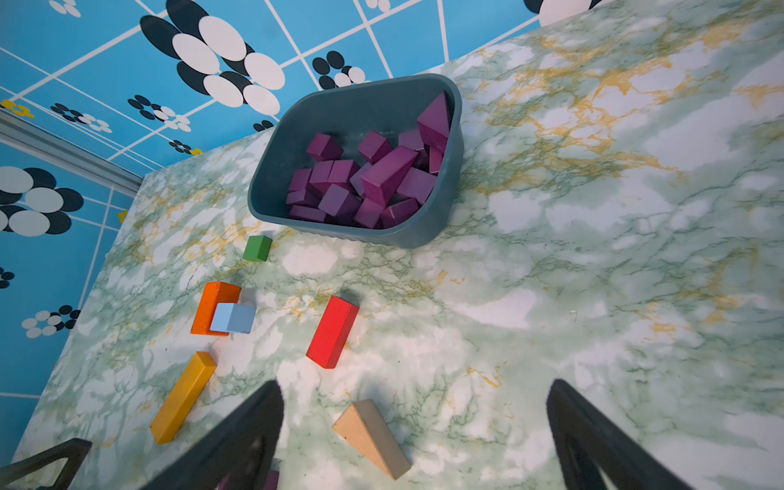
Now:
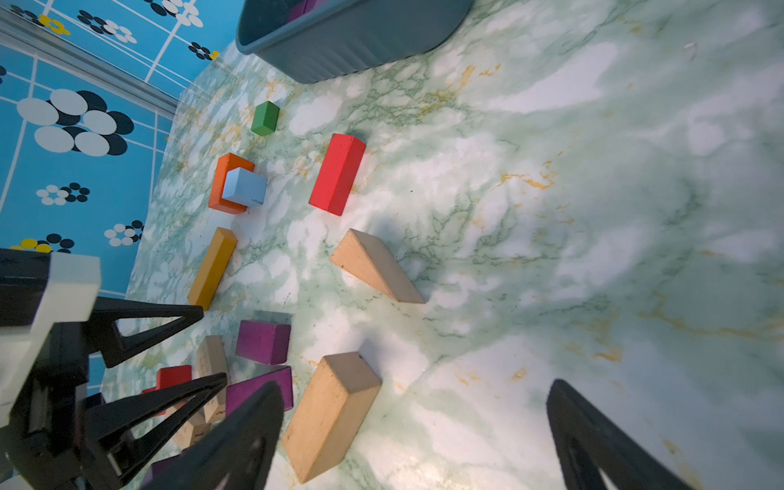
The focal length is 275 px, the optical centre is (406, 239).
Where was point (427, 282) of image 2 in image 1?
[412, 448]
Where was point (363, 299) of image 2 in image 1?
[355, 454]
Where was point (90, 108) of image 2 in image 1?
[35, 185]
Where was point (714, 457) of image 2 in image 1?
out of view
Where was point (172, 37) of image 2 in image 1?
[154, 134]
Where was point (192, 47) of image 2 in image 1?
[173, 143]
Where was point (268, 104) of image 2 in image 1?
[263, 238]
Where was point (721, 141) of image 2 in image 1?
[591, 381]
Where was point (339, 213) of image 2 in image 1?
[334, 366]
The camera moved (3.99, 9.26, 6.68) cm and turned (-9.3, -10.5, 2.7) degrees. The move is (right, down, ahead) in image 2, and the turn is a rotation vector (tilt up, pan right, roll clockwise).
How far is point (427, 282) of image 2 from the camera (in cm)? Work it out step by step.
Same point in image 1: (412, 448)
Lens distortion: small, but non-square pixels can throw off triangulation
Depth: about 16.8 cm
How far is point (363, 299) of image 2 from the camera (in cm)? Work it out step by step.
Same point in image 1: (355, 454)
Lens distortion: small, but non-square pixels can throw off triangulation
Depth: about 19.2 cm
